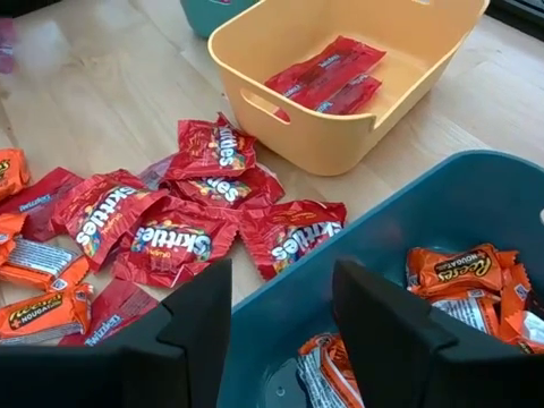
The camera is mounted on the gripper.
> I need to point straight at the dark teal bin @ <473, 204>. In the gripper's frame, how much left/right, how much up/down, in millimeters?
right by 124, down by 21
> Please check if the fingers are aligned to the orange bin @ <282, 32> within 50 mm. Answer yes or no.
no
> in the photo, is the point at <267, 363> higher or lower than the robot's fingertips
lower
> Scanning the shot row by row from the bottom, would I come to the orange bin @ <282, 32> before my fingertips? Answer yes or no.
no
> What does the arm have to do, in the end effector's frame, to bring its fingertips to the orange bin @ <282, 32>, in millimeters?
right by 19, up by 86, forward by 272
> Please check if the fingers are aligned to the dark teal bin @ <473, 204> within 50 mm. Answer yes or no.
no
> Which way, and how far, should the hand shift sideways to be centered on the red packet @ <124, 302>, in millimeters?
left by 96
